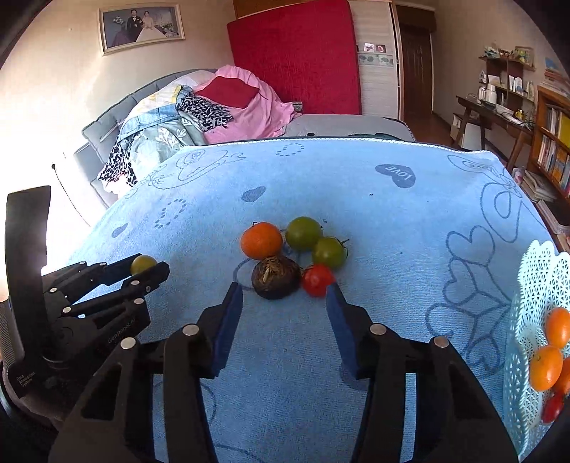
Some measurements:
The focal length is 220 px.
Question: I want to know how far pixel [234, 250] is from the camera. Report lengths in millimetres.
Answer: 230

Question: Work out how far pixel [291, 76] is from the camera's viewpoint. Report lengths in millimetres.
Answer: 2429

Question: how much farther is pixel [257, 354] compared to pixel [301, 403]
Report lengths in millimetres.
Answer: 31

Question: Is it pixel [381, 262] or pixel [437, 103] that's closer to the camera?
Answer: pixel [381, 262]

Question: Judge whether pixel [438, 292] lies more than 83 mm away from the camera.
Answer: yes

Question: What's the 3D distance pixel [234, 250] to pixel [437, 103]? Report lengths in millimetres.
Answer: 5341

Question: Give me the direct distance from pixel [438, 292] to pixel [291, 76]. Report lengths in millimetres.
Answer: 3162

Question: Give me the direct distance from pixel [257, 354] to pixel [301, 403]. Report lengths in millimetres.
Answer: 50

